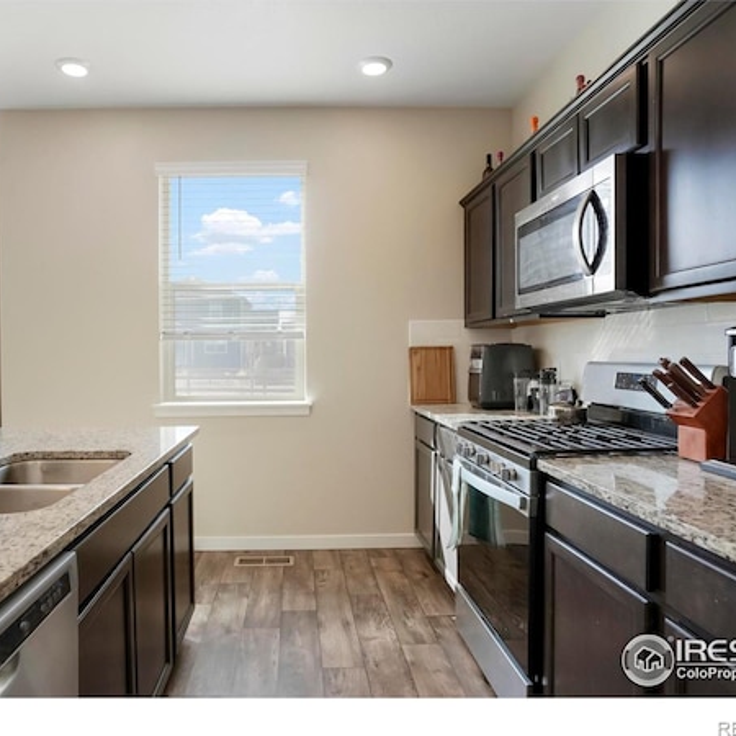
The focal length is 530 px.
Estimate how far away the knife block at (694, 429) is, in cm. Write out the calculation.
Edges: (718, 386), (717, 459)
Physical size ≈ 21.0 cm
Apparent size = √((718 − 717)² + (459 − 386)²) = 73 px
Depth = focal length × physical size / apparent size = 530 × 21.0 / 73 = 152.5 cm
